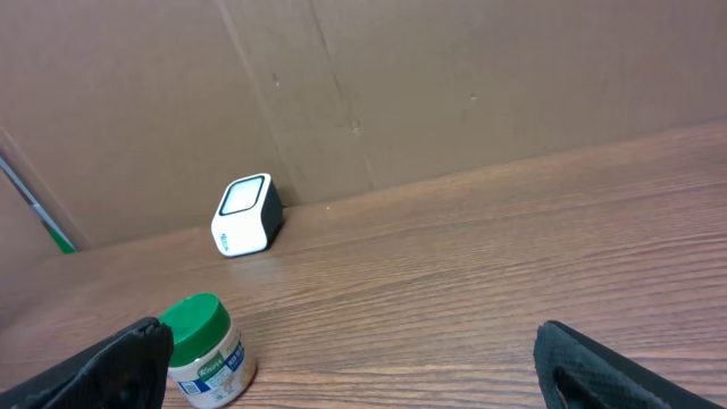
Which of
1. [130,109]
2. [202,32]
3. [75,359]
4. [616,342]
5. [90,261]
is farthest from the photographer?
[90,261]

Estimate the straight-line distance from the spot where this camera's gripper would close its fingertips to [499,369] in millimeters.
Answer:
229

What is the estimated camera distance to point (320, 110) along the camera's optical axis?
0.61 m

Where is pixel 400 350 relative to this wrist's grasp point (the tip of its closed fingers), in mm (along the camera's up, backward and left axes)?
(-95, -228, -35)

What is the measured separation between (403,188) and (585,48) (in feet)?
1.06

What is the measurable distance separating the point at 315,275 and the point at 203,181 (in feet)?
1.30

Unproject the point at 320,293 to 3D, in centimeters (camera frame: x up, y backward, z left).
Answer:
(-10.7, -43.4, 4.6)

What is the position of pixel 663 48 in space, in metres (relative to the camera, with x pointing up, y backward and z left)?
(0.202, -0.475, -0.396)

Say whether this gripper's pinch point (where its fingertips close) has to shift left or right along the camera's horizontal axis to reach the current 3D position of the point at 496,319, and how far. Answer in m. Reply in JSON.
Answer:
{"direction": "right", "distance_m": 0.119}

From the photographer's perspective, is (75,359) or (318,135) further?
(318,135)

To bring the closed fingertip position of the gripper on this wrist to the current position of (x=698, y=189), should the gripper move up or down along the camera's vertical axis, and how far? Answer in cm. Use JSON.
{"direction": "up", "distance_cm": 4.9}

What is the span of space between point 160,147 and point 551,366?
2.591ft

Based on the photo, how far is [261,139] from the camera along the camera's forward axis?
662 millimetres

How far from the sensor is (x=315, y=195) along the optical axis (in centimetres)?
69.7

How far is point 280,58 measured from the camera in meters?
0.58

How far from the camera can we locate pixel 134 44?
0.63m

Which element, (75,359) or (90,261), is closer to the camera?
(75,359)

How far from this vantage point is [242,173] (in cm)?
70.9

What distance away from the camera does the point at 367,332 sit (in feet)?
1.16

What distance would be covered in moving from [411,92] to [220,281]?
402 mm

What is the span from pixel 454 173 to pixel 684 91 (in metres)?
0.32

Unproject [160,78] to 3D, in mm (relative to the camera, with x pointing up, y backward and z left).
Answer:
(220, -649, 354)

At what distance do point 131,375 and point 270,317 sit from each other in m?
0.36

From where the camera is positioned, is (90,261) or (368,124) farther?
(90,261)

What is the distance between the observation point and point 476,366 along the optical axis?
0.29 metres

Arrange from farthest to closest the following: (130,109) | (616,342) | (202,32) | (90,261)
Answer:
1. (90,261)
2. (130,109)
3. (202,32)
4. (616,342)

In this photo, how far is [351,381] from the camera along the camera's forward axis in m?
0.31
